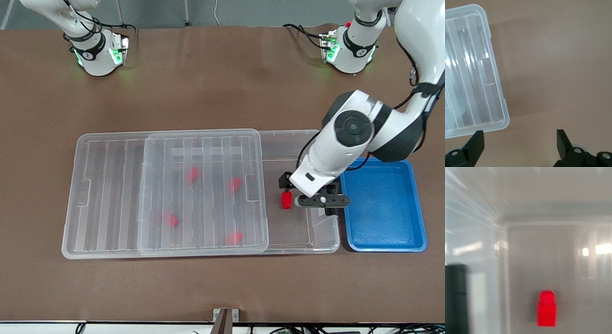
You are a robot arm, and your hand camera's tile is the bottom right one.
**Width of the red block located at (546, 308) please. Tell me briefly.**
Around 3.3 cm across.

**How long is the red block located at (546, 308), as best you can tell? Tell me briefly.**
6.0 cm or so.

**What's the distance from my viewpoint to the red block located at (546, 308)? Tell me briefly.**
33.2 cm or so.

